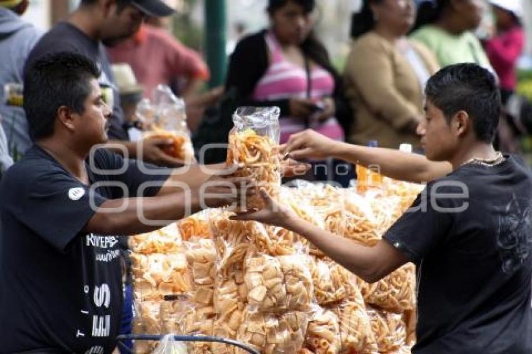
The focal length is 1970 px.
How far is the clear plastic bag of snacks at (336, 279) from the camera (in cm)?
697.3
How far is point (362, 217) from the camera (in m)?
7.277
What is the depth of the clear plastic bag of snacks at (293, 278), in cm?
648.8
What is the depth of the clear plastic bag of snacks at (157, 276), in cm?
736.4
